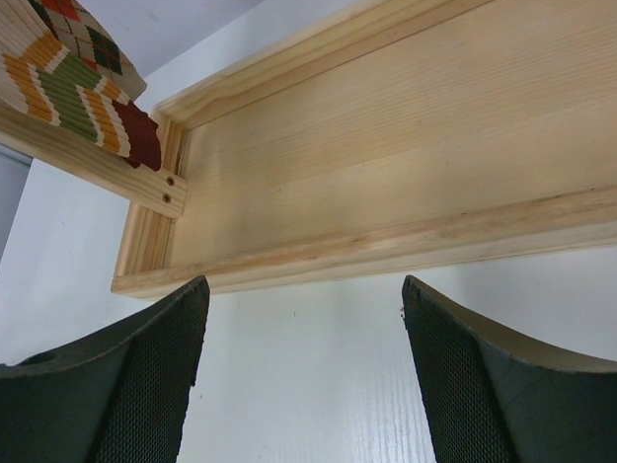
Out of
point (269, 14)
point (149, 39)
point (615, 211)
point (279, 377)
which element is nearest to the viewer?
point (615, 211)

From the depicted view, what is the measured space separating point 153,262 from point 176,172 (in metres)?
0.117

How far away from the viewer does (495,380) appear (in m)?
0.075

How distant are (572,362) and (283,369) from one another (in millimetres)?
270

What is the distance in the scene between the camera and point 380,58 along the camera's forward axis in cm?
36.4

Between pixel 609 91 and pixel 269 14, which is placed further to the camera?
pixel 269 14

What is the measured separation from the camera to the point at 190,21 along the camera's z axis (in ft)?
1.896

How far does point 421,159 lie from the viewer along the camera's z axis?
0.305m

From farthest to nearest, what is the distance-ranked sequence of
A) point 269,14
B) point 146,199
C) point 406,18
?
1. point 269,14
2. point 146,199
3. point 406,18

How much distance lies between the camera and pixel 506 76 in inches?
11.40

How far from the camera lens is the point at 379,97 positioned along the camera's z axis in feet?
1.146

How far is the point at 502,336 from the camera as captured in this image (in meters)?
0.088

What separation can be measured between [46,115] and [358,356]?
11.69 inches

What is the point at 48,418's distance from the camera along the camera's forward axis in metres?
0.058

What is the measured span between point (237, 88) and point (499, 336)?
1.323ft

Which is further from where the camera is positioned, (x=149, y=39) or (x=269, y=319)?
(x=149, y=39)

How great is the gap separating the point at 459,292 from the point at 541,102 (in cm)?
14.7

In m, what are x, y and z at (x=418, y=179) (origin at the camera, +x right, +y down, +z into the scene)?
(0.086, -0.041, 0.301)

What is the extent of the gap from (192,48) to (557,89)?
0.509 m

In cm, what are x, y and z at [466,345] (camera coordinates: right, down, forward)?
(3.6, 2.6, 8.8)

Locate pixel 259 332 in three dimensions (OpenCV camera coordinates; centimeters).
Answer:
(-4.3, 8.8, 33.9)

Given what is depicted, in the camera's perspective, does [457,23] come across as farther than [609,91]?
Yes

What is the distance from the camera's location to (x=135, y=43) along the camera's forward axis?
611 mm
